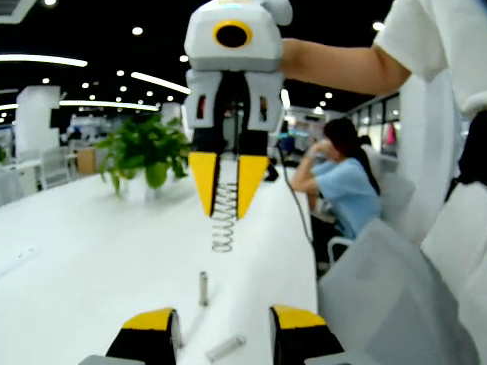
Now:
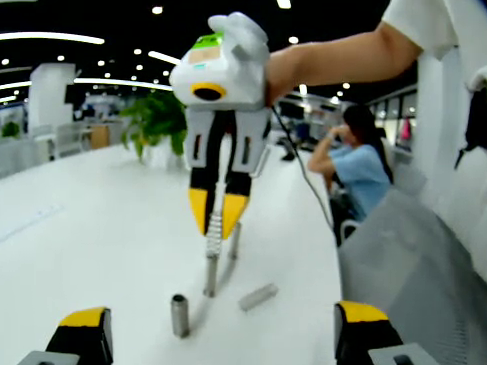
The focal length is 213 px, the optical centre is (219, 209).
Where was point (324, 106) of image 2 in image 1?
[308, 117]
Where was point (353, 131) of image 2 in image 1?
[336, 146]
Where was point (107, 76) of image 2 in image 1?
[92, 98]
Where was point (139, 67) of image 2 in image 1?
[123, 88]
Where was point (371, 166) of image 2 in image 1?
[355, 181]
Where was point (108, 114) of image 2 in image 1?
[95, 136]
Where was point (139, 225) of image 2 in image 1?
[113, 271]
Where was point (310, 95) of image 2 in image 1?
[293, 107]
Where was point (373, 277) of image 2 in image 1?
[351, 317]
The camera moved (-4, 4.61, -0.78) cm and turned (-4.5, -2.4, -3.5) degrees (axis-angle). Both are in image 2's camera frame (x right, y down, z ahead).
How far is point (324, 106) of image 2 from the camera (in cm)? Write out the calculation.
Match in image 1: (308, 117)
Lens distortion: too large to triangulate
Estimated depth ≈ 502.1 cm
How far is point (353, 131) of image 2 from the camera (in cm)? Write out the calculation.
Match in image 1: (336, 146)
Lens distortion: too large to triangulate
Estimated depth ≈ 85.4 cm
